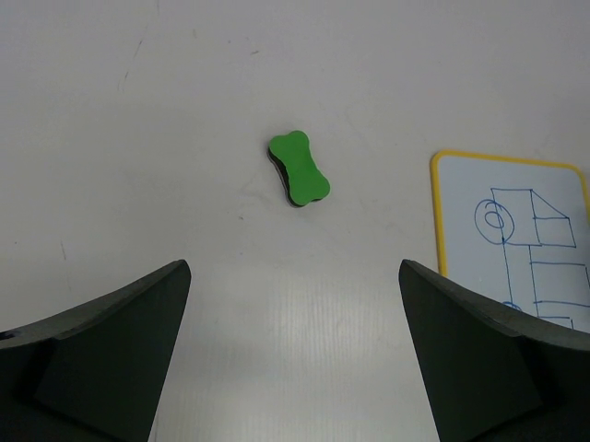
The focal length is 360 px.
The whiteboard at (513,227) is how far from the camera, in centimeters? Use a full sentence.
From the viewpoint of this photo, the whiteboard at (513,227) is 39.9 cm away.
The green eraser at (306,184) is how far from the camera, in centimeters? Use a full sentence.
From the viewpoint of this photo, the green eraser at (306,184) is 34.8 cm away.
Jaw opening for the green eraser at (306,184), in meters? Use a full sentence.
Width-wise, the green eraser at (306,184) comes in at 0.034 m.
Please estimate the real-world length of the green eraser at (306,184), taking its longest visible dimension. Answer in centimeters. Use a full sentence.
Lengthwise, the green eraser at (306,184) comes in at around 6.9 cm.
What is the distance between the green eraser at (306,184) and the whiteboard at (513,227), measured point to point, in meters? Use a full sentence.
The vector from the green eraser at (306,184) to the whiteboard at (513,227) has a length of 0.240 m.
